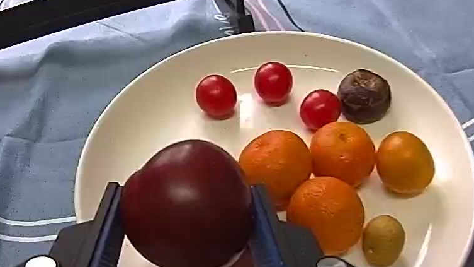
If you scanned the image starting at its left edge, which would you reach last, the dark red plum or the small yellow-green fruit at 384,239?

the small yellow-green fruit

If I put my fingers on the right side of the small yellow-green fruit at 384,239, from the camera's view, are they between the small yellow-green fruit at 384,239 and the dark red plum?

no

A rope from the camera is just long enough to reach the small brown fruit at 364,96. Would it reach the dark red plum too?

yes

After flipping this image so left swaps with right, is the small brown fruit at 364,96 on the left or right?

left

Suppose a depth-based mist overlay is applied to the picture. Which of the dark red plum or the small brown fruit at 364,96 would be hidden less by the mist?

the dark red plum

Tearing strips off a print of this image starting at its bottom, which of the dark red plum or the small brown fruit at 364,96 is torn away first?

the dark red plum

